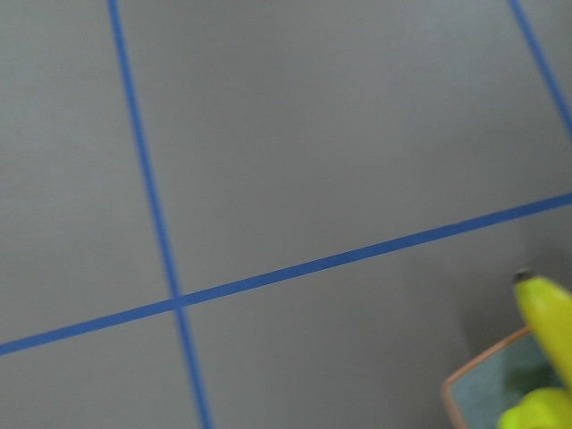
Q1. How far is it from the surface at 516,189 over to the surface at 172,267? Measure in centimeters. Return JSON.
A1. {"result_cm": 33.1}

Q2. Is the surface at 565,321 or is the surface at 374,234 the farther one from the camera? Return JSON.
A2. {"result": "surface at 374,234"}

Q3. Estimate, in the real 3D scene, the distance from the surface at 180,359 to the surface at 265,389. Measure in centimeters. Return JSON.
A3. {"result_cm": 8.5}

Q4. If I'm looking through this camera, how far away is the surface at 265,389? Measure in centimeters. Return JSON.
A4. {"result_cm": 37.8}

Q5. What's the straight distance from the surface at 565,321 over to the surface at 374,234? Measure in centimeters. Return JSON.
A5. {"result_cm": 16.6}

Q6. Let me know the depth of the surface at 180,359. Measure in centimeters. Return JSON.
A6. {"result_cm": 39.0}

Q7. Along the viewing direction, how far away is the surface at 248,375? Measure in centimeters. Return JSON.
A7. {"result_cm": 38.2}

